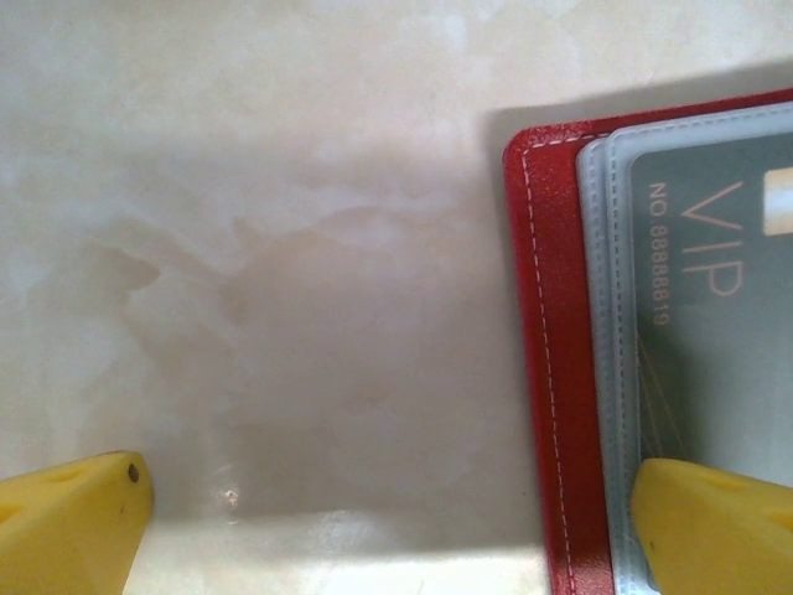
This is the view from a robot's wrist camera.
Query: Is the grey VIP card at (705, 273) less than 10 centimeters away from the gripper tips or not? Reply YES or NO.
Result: YES.
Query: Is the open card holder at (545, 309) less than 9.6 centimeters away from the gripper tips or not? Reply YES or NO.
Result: YES.
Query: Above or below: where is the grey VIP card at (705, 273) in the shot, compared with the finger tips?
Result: Above.
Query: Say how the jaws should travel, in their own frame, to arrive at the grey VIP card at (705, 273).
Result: Right 5.6 centimeters, then up 3.9 centimeters, then forward 1.1 centimeters.
